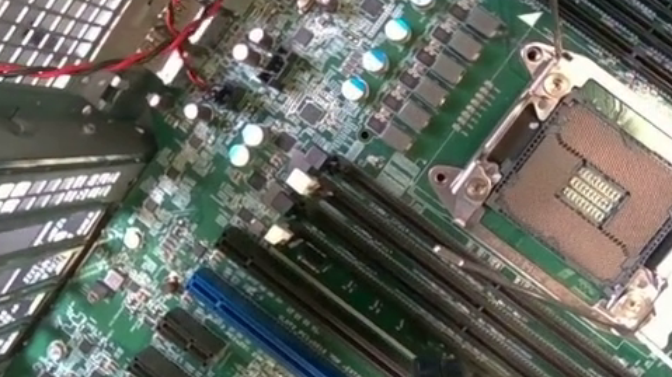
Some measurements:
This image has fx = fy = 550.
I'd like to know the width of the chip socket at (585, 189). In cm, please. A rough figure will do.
6 cm
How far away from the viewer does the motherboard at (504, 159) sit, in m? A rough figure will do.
0.20 m
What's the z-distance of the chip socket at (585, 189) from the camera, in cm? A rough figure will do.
20 cm
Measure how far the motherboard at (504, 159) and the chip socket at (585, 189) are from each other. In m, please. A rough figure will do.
0.03 m
